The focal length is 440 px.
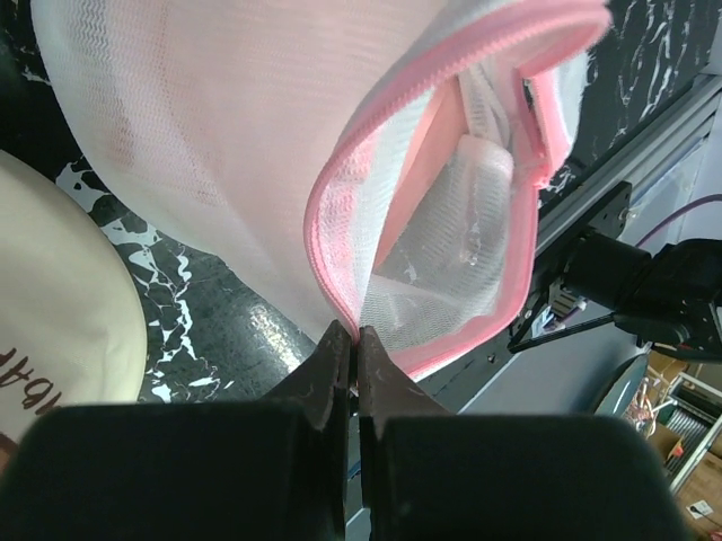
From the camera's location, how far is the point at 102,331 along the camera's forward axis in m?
0.147

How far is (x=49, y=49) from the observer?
0.123m

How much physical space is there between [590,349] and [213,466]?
2.303 ft

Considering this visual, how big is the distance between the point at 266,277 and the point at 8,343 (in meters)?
0.082

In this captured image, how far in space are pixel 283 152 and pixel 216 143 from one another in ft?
0.078

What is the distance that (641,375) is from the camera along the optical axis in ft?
2.715

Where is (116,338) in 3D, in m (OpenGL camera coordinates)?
(-0.087, -0.023, -0.155)

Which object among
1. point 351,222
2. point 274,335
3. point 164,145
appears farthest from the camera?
point 274,335

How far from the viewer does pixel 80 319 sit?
5.45 inches

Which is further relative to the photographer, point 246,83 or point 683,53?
point 683,53

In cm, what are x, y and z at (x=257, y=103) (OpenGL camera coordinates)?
(-3.7, 6.0, -15.4)

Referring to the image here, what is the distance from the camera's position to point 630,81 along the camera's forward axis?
38.3 centimetres

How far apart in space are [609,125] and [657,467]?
44.1cm

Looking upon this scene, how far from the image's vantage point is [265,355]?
0.834 feet

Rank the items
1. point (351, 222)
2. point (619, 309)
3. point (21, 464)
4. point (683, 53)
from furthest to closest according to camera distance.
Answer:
point (683, 53) > point (619, 309) > point (351, 222) > point (21, 464)

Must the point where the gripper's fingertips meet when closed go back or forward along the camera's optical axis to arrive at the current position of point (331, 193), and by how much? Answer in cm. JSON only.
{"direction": "back", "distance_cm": 3.2}

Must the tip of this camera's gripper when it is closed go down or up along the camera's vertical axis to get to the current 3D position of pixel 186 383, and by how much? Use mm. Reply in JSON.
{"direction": "down", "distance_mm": 38}

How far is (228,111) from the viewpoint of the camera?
153 mm

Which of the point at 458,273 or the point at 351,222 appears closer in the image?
the point at 351,222

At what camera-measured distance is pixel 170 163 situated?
0.496 feet

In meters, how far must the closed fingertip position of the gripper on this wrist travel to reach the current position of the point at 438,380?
0.258

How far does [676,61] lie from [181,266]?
492 mm

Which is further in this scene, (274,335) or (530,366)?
(530,366)

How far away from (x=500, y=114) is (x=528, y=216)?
1.79 inches

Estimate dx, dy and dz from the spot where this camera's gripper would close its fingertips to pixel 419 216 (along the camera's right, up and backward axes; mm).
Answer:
(29, 47, -60)

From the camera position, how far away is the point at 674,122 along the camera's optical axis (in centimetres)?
48.2

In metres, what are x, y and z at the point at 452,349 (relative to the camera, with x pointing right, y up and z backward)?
(0.035, -0.029, -0.172)
